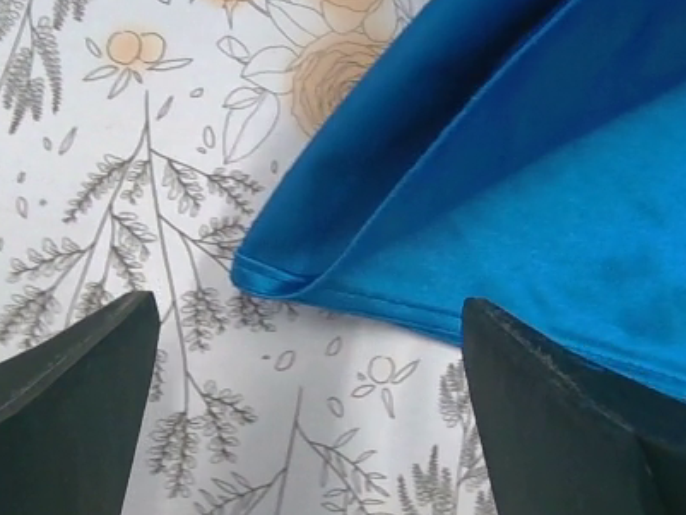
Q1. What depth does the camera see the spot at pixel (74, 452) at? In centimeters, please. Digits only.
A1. 10.0

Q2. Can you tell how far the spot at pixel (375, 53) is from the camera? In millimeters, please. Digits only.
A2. 209

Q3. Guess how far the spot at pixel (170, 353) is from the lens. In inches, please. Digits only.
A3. 7.9

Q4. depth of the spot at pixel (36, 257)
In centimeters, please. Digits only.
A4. 19.6

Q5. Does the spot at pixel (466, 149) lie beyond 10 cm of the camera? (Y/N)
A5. Y

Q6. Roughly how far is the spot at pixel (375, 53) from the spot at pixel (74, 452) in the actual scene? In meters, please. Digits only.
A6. 0.152

